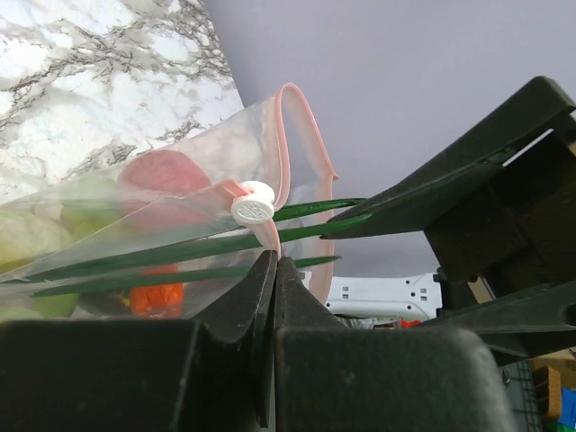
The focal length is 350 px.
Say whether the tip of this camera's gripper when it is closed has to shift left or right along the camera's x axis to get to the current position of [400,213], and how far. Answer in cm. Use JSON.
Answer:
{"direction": "right", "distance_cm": 6.3}

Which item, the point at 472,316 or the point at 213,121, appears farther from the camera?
the point at 213,121

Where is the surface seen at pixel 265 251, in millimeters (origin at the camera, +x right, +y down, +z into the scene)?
(-10, 13, 146)

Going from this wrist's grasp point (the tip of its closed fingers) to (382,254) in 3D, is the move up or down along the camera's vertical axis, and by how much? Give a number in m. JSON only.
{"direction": "down", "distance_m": 0.058}

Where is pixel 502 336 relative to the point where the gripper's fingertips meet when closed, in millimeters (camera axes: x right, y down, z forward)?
(102, 33, 7)

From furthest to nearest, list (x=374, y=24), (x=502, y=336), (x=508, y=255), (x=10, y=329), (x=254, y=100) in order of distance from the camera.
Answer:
(x=254, y=100), (x=374, y=24), (x=508, y=255), (x=502, y=336), (x=10, y=329)

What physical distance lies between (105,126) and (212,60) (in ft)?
0.94

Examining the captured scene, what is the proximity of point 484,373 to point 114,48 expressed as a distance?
568 millimetres

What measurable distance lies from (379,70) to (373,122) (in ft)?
0.30

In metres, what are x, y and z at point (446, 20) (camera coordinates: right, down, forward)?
(0.249, -0.318, 0.555)

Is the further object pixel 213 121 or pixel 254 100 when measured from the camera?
pixel 254 100

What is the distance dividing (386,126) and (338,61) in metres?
0.15

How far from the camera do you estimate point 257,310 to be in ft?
0.28

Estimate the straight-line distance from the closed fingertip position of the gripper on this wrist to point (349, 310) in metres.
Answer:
0.36

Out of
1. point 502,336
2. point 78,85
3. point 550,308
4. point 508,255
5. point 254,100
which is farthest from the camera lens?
point 254,100

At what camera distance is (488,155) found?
16.3cm

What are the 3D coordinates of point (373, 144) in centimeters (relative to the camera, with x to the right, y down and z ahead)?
(16.2, -14.9, 69.0)

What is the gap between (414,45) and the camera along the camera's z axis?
587 mm

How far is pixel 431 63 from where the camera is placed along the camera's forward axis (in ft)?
1.94

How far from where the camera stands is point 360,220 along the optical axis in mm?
174

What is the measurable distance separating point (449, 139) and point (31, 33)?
629mm

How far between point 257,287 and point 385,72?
619mm

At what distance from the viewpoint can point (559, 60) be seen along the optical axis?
1.717 ft

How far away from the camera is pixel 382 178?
2.343ft

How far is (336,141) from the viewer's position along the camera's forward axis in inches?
28.19

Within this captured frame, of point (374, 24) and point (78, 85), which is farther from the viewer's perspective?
point (374, 24)

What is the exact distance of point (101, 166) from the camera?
17.11 inches
